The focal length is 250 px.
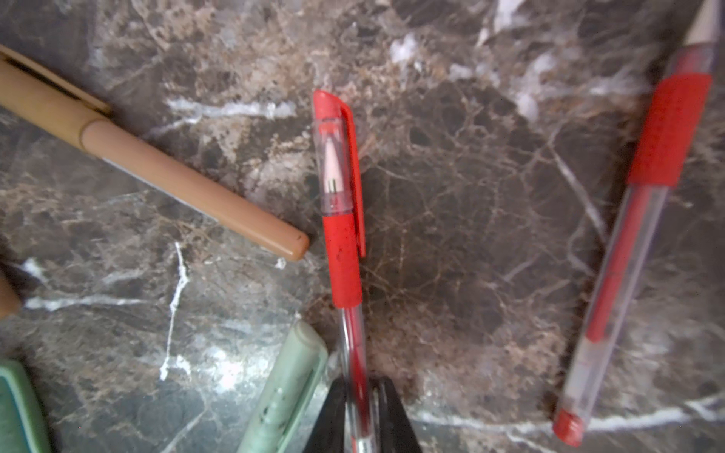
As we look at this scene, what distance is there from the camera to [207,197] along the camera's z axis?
85 mm

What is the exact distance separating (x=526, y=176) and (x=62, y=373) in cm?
19.9

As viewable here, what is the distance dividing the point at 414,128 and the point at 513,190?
0.127ft

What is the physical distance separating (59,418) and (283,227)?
13.4cm

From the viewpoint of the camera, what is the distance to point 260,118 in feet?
0.294

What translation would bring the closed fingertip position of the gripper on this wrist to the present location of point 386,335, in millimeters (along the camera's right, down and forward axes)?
(11, -12, 1)

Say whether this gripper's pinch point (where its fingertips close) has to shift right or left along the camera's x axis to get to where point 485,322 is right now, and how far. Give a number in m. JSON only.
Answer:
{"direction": "right", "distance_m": 0.046}

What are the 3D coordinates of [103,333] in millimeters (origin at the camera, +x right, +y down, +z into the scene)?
(-106, 41, 105)

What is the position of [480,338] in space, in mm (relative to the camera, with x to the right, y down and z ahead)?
(44, 38, 93)

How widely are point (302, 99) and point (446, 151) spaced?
2.05 inches

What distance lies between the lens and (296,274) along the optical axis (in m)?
0.096

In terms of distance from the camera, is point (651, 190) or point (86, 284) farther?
point (86, 284)

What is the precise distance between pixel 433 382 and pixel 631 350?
0.070m

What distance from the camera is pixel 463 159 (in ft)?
0.283

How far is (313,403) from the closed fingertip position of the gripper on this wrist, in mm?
25

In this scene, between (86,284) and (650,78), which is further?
(86,284)

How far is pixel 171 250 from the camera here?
3.86 inches

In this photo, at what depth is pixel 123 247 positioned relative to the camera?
99 mm

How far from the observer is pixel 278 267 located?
0.096 meters

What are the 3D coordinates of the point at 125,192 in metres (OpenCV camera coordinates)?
(-0.089, -0.012, 0.097)

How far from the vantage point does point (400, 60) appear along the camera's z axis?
84 millimetres

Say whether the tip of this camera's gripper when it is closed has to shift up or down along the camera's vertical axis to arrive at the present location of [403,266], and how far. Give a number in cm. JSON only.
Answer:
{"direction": "up", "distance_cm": 3.7}

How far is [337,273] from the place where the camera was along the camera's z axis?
0.276 ft

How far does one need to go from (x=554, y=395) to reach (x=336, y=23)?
145 millimetres
